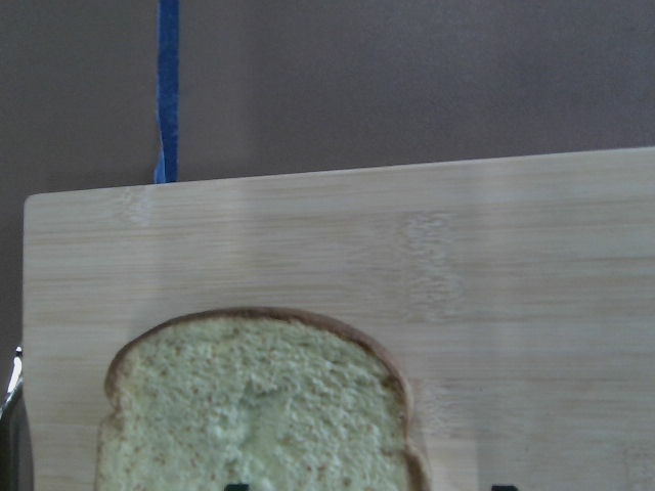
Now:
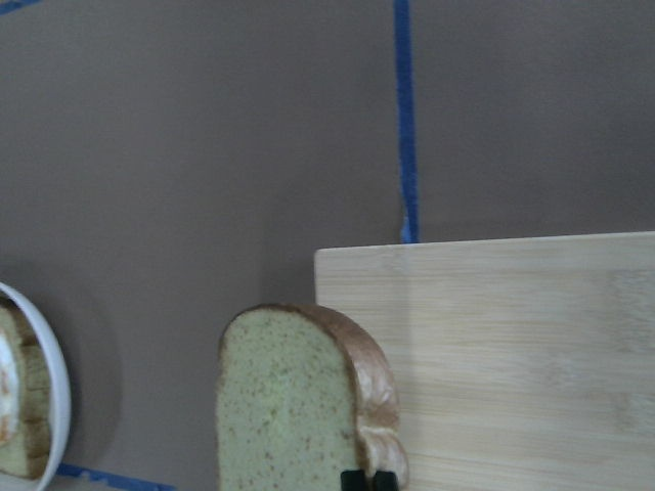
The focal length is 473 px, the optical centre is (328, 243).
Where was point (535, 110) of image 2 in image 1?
[324, 15]
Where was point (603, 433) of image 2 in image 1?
[389, 438]
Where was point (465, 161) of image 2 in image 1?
[238, 79]
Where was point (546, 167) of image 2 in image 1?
[334, 87]
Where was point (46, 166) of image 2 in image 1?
out of view
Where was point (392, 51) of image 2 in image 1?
out of view
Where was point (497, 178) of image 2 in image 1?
[277, 101]
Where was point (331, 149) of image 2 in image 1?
[70, 64]
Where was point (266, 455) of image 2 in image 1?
out of view
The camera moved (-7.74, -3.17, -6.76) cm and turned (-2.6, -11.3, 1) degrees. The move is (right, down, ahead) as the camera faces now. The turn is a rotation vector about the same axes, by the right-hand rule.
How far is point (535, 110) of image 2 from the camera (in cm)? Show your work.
Match in image 1: (324, 15)
Lens distortion: small
With the camera's turn undone = (324, 15) rotated by (2.6, 11.3, -1) degrees = (415, -17)
Shift in y = -17 − 110 = -127 px
Pixels from centre = -17 − 243 = -260 px
Depth = (focal length × move down − pixels from centre × move ahead) ÷ shift = (473 × (-3.17) − (-260) × (-6.76)) ÷ (-127) = (-1499.41 − 1757.6) ÷ (-127) = -3257.01 ÷ (-127) = 25.6 cm
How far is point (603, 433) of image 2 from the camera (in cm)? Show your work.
Match in image 1: (389, 438)
Lens distortion: small
With the camera's turn undone = (389, 438) rotated by (2.6, 11.3, -1) degrees = (489, 420)
Shift in x = 489 − 603 = -114 px
Pixels from centre = 489 − 328 = 161 px
Depth = (focal length × move right − pixels from centre × move ahead) ÷ shift = (473 × (-7.74) − 161 × (-6.76)) ÷ (-114) = (-3661.02 − (-1088.36)) ÷ (-114) = -2572.66 ÷ (-114) = 22.6 cm
